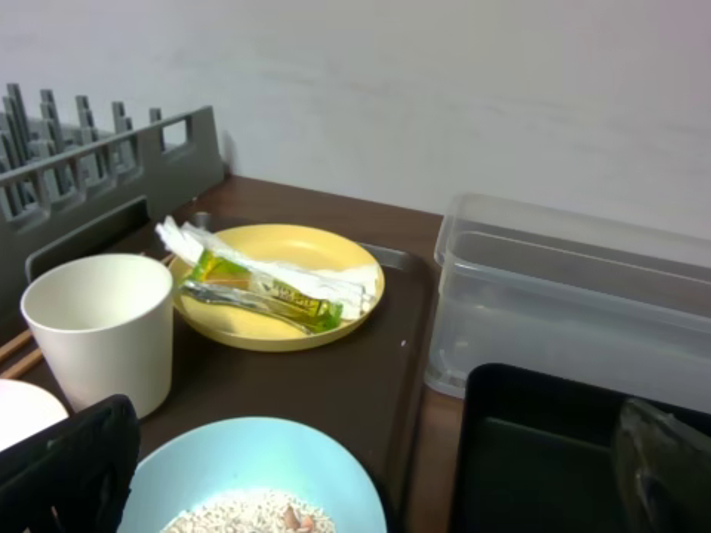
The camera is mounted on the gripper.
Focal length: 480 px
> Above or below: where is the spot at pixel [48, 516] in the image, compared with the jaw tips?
In the image, the spot at pixel [48, 516] is below the jaw tips.
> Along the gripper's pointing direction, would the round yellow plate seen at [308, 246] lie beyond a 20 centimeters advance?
Yep
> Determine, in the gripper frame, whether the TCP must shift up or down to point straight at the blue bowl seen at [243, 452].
Move the gripper down.
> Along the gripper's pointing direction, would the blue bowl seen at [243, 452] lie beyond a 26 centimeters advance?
Nope
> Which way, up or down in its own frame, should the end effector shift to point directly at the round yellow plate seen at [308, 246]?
It's down in the gripper's frame.
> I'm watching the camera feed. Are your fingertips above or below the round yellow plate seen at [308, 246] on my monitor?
In the 2D image, the fingertips are below the round yellow plate seen at [308, 246].
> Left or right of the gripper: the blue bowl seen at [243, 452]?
Confirmed: left.
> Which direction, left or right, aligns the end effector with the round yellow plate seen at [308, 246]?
Left.
